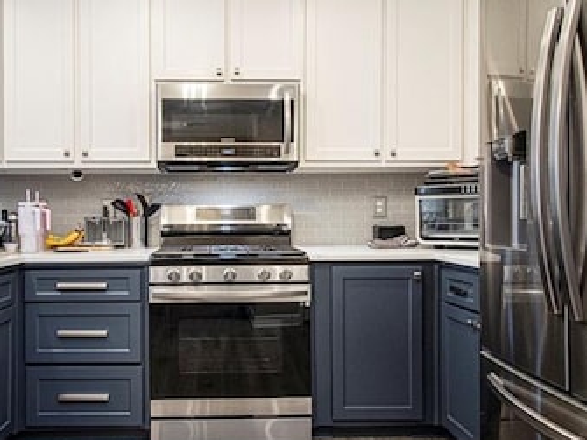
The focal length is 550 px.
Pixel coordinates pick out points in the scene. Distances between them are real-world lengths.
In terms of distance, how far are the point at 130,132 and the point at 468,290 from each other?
1.83 m

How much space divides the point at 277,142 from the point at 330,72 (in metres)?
0.50

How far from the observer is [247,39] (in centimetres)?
296

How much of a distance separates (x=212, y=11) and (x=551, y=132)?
2.19 metres

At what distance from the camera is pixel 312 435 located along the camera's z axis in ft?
8.53

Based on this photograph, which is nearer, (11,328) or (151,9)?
(11,328)

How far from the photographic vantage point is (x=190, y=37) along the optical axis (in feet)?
9.54

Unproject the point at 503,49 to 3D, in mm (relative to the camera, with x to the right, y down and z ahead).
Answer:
(533, -437, 1531)

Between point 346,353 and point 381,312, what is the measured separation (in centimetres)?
25

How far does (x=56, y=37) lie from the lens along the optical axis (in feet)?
9.26

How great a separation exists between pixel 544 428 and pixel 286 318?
54.3 inches

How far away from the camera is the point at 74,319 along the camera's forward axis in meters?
2.44

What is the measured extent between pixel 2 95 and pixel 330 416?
2.36m

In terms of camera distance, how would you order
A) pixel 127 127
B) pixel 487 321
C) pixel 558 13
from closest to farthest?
pixel 558 13 → pixel 487 321 → pixel 127 127

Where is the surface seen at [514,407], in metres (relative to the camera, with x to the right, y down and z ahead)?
(0.55, 0.47, 1.44)

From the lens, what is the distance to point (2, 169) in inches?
112

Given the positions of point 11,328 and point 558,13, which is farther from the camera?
point 11,328

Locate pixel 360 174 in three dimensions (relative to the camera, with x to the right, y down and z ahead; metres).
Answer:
(0.38, -0.26, 3.35)

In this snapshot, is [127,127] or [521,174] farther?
[127,127]

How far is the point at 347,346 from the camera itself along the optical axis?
2.61m

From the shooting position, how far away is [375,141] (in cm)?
308

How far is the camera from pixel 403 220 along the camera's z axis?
11.1 feet

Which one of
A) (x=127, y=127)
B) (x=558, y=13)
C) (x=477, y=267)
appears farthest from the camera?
(x=127, y=127)
